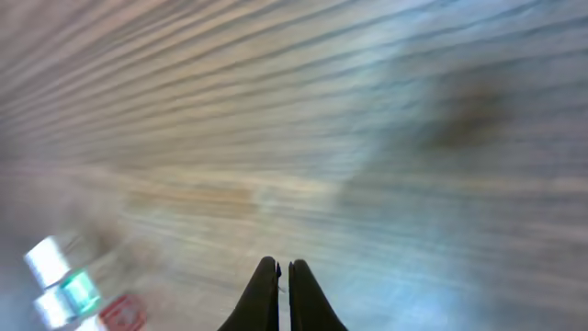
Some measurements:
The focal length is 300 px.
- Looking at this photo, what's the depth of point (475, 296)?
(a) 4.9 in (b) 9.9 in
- a
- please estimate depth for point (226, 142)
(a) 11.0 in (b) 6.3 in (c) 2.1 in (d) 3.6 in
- b
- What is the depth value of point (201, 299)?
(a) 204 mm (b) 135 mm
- a
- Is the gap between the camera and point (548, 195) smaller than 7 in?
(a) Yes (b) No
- a
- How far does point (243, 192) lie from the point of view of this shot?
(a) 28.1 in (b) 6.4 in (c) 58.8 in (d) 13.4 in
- b
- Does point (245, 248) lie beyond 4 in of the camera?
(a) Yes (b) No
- a
